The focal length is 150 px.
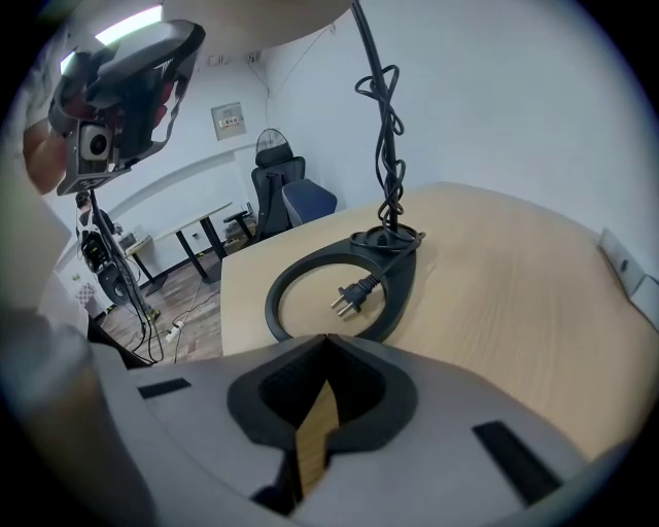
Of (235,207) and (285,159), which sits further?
(235,207)

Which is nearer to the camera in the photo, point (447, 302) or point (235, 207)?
point (447, 302)

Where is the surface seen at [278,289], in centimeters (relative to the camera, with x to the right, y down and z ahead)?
(-6.4, 3.6, 18.4)

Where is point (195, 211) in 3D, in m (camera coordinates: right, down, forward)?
(-2.181, -0.791, 1.981)

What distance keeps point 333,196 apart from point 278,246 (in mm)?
872

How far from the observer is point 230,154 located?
6.360ft

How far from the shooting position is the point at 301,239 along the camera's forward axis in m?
0.30

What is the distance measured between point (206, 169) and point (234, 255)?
2725mm

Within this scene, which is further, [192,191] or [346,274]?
[192,191]

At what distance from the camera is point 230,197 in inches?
86.12

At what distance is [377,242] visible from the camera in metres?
0.20

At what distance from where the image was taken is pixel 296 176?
1.18 meters

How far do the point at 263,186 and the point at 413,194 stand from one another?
3.658ft

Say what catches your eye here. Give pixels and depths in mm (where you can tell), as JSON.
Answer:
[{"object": "cord", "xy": [388, 112]}, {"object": "plug", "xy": [347, 296], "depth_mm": 141}]

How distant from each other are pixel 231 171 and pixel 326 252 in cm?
281.5

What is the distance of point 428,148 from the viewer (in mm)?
660

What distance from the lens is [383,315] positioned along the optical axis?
0.12 meters

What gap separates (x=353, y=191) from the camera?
136.5 centimetres
